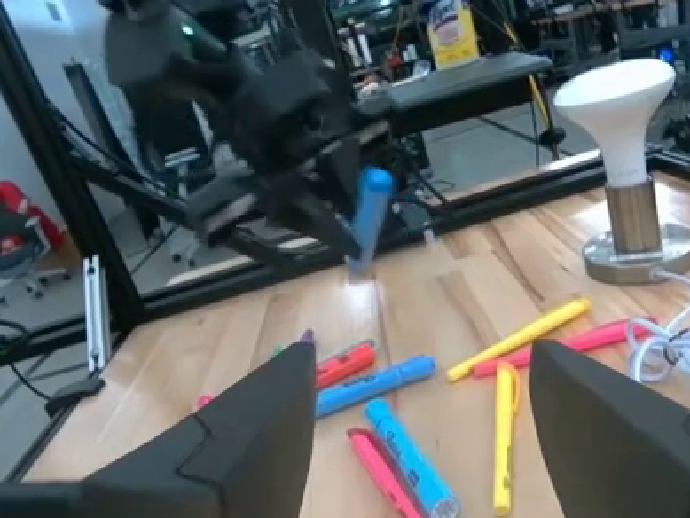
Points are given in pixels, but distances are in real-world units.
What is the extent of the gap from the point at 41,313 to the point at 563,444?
180.86 inches

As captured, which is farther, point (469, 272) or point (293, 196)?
point (469, 272)

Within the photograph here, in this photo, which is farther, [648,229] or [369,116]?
[648,229]

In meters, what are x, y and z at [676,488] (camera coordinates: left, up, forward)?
(-0.038, -0.026, 0.063)

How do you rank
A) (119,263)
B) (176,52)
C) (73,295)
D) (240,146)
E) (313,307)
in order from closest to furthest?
1. (176,52)
2. (240,146)
3. (313,307)
4. (119,263)
5. (73,295)

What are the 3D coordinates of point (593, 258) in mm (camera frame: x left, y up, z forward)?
(-227, 1, 514)

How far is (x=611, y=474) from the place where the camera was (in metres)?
0.08

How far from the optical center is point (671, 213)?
1.936 feet

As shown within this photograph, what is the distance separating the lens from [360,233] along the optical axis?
0.41 metres

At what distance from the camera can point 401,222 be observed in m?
0.76

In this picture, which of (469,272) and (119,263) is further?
(119,263)

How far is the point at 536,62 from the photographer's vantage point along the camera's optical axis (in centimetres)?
97.3

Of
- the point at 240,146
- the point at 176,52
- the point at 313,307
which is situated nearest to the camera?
the point at 176,52

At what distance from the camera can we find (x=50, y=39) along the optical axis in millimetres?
4932

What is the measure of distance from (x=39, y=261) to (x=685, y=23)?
5660 millimetres

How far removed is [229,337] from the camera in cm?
65.0

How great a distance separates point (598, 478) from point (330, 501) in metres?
0.30

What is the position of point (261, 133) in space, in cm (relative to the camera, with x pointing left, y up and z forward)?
(5.7, 8.7, 40.4)

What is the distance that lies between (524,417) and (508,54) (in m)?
1.13

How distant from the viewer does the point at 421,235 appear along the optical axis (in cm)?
74.0

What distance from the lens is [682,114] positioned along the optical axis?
2.59 meters

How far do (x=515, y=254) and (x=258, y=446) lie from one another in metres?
0.58

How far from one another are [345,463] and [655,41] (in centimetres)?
528.0
